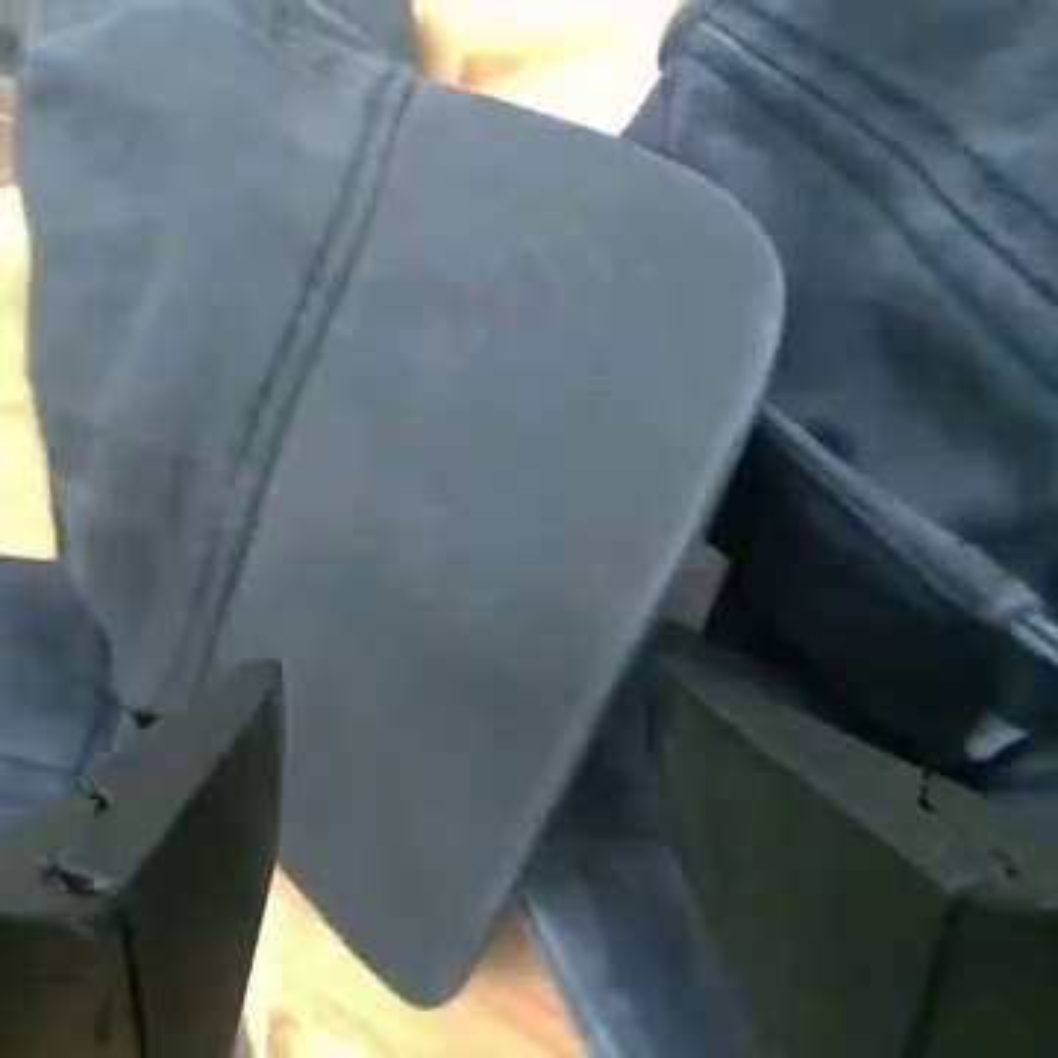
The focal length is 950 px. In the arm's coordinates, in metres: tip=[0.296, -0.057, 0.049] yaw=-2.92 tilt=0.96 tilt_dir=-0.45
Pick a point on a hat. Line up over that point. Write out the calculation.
Hat: at (407, 310)
Spot straight below the gripper: (558, 694)
Gap right in the picture ≈ -0.021 m
Gap up in the picture ≈ 0.055 m
Picture right, in the arm's axes = (cos(yaw), sin(yaw)) = (cos(-2.92), sin(-2.92)) = (-0.976, -0.220)
Picture up, in the arm's axes = (-sin(yaw), cos(yaw)) = (0.220, -0.976)
Move = gap right × picture right + gap up × picture up = -0.021 × (-0.976, -0.220) + 0.055 × (0.220, -0.976) = (0.033, -0.049) m
New position = tip + move = (0.296, -0.057) + (0.033, -0.049) = (0.329, -0.106) m
Distance to move = √(0.033² + (-0.049)²) = 0.059 m
Already lined up (within 0.02 m)? 0.059 ≥ 0.02, so no
